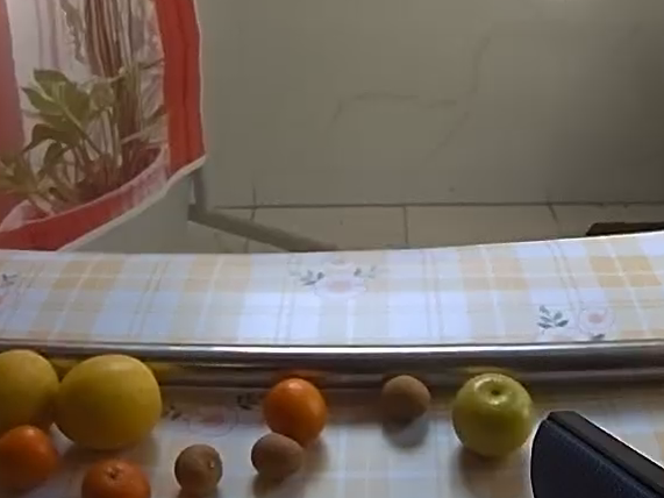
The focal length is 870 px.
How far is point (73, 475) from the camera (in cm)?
49.2
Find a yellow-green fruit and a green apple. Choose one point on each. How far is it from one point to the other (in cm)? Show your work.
Yellow-green fruit: at (112, 392), depth ~ 49.3 cm
Green apple: at (493, 413), depth ~ 45.9 cm
Gap in the image plane ~ 21.5 cm
Depth gap = 49.3 - 45.9 = 3.4 cm
Distance = sqrt(gap in the image plane**2 + depth gap**2) = sqrt(21.5**2 + 3.4**2) = 21.8 cm
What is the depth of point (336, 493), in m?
0.467
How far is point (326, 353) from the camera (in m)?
0.534
